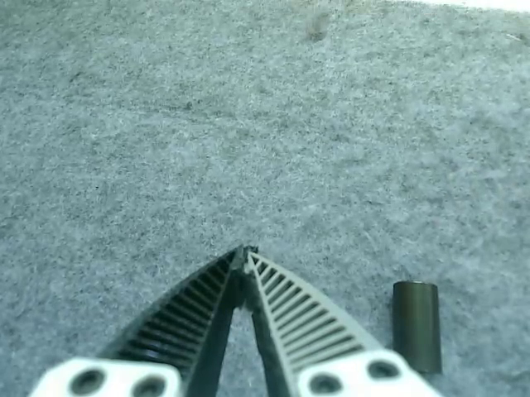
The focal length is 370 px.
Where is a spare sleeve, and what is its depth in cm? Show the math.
Position in the image: (415, 327)
Endpoints: (393, 328), (440, 327)
Span in pixels = sqrt((440 - 393)^2 + (328 - 327)^2) = 47 px
True span: about 1.8 cm
Distance = focal length * true span / span in pixels = 370 * 1.8 / 47 = 14.2 cm
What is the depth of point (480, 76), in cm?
20.8
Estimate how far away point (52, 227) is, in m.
0.206
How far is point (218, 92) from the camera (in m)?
0.229
